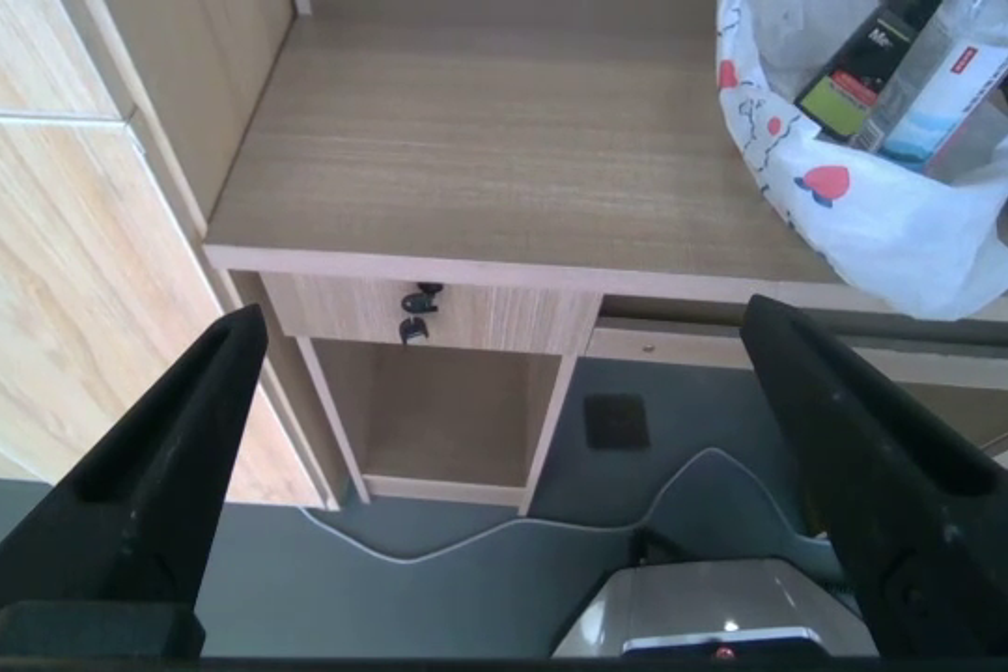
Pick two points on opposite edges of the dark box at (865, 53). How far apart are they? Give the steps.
Actual size ≈ 3.9 cm
Opposite edges: (850, 39), (890, 75)
Size in pixels = √((890 - 850)² + (75 - 39)²) = 54 px
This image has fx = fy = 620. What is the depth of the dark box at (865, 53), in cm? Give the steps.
Depth = focal length · actual size / size in pixels = 620 · 3.9 / 54 = 44.8 cm
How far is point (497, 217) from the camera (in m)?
0.483
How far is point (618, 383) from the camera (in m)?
1.210
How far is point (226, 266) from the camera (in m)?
0.483
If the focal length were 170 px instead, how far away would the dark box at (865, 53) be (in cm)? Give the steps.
Depth = focal length · actual size / size in pixels = 170 · 3.9 / 54 = 12.3 cm
